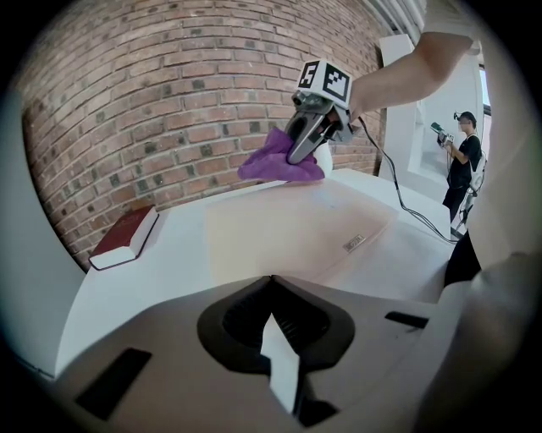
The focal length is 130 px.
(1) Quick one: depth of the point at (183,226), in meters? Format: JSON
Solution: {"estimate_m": 0.315}
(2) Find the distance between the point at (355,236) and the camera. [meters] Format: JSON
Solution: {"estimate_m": 0.151}
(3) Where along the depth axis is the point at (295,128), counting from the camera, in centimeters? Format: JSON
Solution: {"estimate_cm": 23.6}
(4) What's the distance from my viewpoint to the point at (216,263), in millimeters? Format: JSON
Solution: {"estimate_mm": 141}
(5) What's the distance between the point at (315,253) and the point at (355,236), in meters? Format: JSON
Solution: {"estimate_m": 0.065}
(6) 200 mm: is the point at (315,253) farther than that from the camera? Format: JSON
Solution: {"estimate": false}
